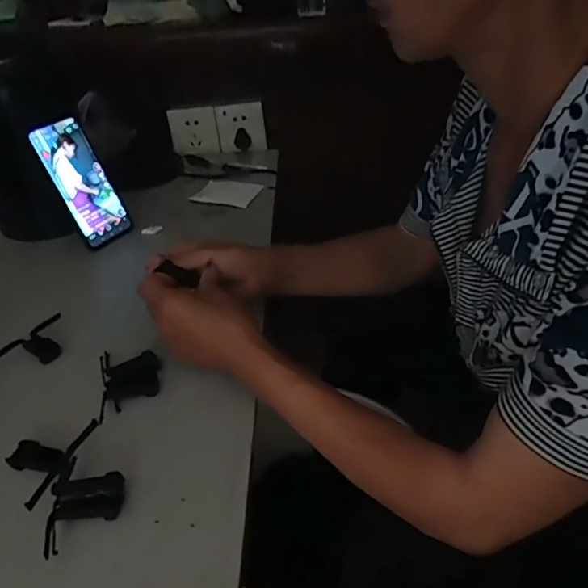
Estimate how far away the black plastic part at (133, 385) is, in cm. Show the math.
Endpoints: (102, 355), (101, 422)
Actual size ≈ 6.1 cm
Apparent size = √((102 - 101)² + (422 - 355)²) = 67 px
Focal length ≈ 540 px
Distance = focal length × actual size / apparent size = 540 × 6.1 / 67 = 49.2 cm
